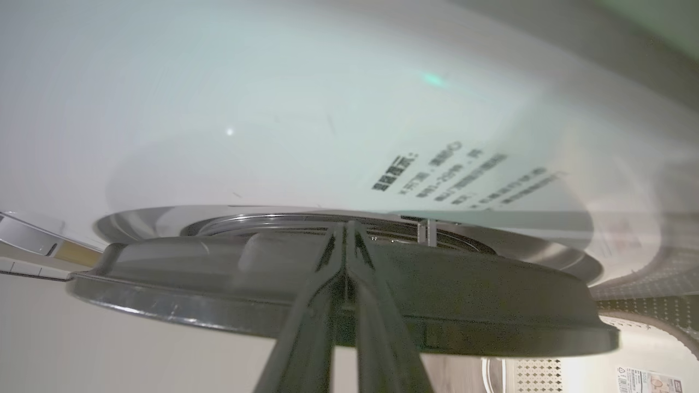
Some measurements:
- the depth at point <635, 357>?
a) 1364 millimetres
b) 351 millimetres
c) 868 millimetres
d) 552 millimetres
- b
